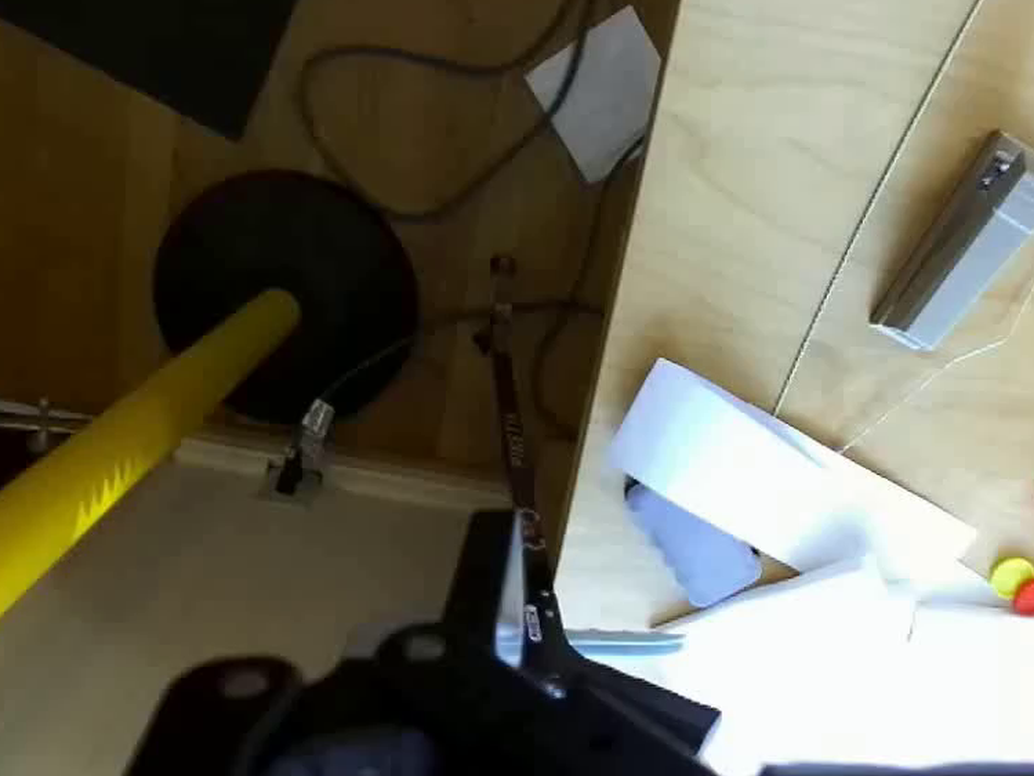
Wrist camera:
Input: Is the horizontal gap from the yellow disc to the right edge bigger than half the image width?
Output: No.
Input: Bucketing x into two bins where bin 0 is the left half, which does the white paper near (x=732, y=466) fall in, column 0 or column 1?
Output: Column 1.
